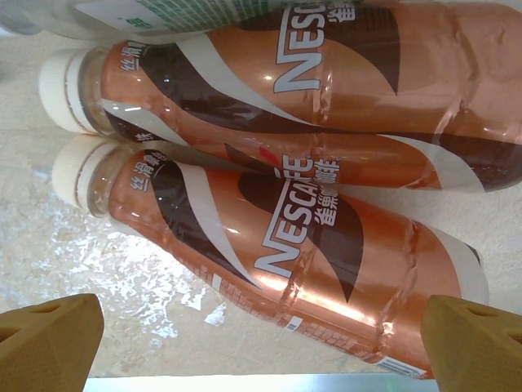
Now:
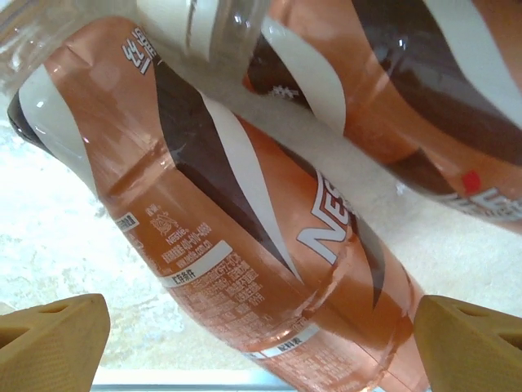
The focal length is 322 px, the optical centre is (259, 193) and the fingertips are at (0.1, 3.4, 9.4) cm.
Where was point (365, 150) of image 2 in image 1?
[212, 154]
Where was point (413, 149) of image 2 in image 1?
[223, 144]
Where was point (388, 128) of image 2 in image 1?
[202, 137]
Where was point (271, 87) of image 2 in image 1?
[135, 136]
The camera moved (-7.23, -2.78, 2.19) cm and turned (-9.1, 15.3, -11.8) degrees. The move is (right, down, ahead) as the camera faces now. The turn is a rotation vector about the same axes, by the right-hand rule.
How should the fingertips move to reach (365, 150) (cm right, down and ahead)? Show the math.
In image 1: (212, 154)
Lens distortion: small
Corrected for the turn = (212, 154) rotated by (9.1, -15.3, 11.8) degrees = (131, 76)
Parallax in x = 131 - 365 = -234 px
Pixels from centre = 131 - 259 = -128 px
Depth = (focal length * move right - pixels from centre * move ahead) / parallax = (322 * (-7.23) - (-128) * 2.19) / (-234) = (-2328.06 - (-280.32)) / (-234) = -2047.74 / (-234) = 8.8 cm
Right of the camera = (x - centre x) * depth / focal length = (365 - 259) * 8.8 / 322 = 2.9 cm
Down from the camera = (y - centre y) * depth / focal length = (150 - 193) * 8.8 / 322 = -1.2 cm
Offset = (right, down, depth) - fingertips = (2.9, -1.2, 8.8) - (0.1, 3.4, 9.4) = (2.8, -4.6, -0.6) cm
Is that point where the fingertips would close? no
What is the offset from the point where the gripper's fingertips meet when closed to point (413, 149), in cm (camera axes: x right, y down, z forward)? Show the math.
In image 1: (223, 144)
Lens distortion: small
Corrected for the turn = (223, 144) rotated by (9.1, -15.3, 11.8) degrees = (146, 68)
Parallax in x = 146 - 413 = -267 px
Pixels from centre = 146 - 259 = -113 px
Depth = (focal length * move right - pixels from centre * move ahead) / parallax = (322 * (-7.23) - (-113) * 2.19) / (-267) = (-2328.06 - (-247.47)) / (-267) = -2080.59 / (-267) = 7.8 cm
Right of the camera = (x - centre x) * depth / focal length = (413 - 259) * 7.8 / 322 = 3.7 cm
Down from the camera = (y - centre y) * depth / focal length = (149 - 193) * 7.8 / 322 = -1.1 cm
Offset = (right, down, depth) - fingertips = (3.7, -1.1, 7.8) - (0.1, 3.4, 9.4) = (3.6, -4.5, -1.6) cm
Is that point where the fingertips would close? no
